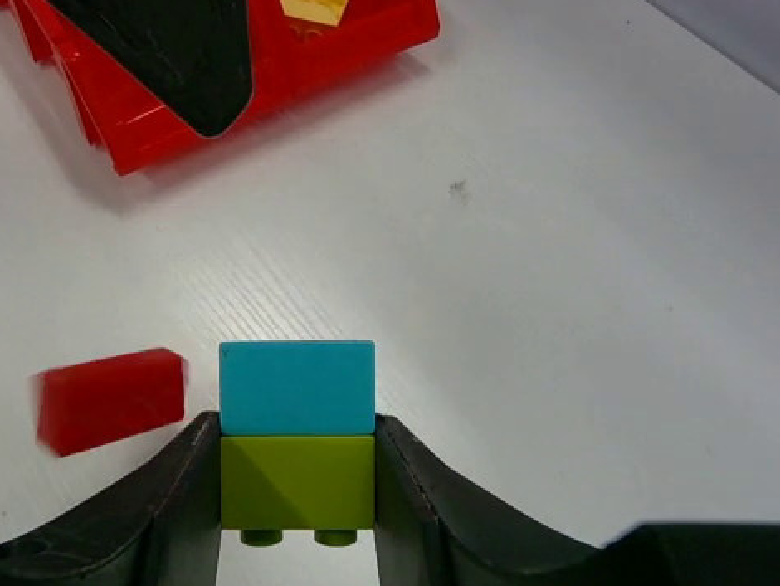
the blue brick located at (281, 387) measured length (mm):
31
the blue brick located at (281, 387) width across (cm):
2
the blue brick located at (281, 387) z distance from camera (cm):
13
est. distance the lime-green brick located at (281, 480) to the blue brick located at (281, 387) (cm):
2
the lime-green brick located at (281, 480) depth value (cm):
13
